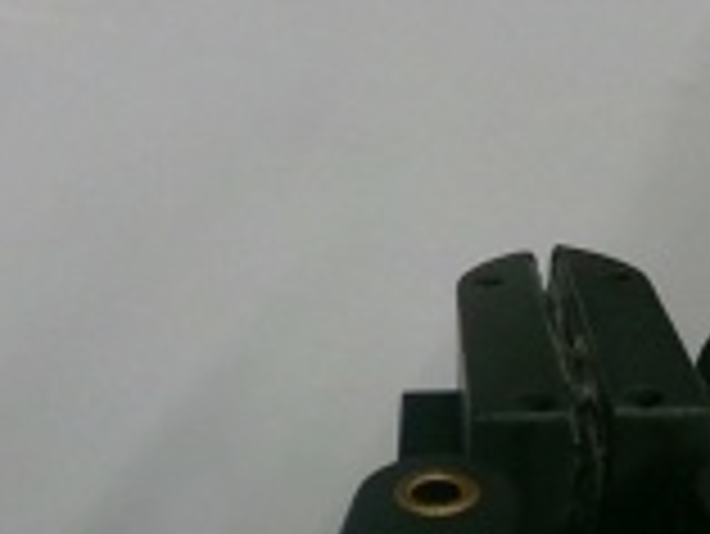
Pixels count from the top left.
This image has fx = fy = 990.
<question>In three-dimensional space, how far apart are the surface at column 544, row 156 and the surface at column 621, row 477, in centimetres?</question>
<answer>The distance is about 20 centimetres.</answer>
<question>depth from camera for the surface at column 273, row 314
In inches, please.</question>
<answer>9 inches from the camera.</answer>
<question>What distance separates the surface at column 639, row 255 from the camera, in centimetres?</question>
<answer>Roughly 26 centimetres.</answer>
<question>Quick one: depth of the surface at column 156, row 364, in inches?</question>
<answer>I'd say 8 inches.</answer>
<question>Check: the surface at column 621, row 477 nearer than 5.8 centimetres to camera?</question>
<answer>No</answer>
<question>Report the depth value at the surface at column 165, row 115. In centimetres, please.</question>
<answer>25 centimetres, roughly.</answer>
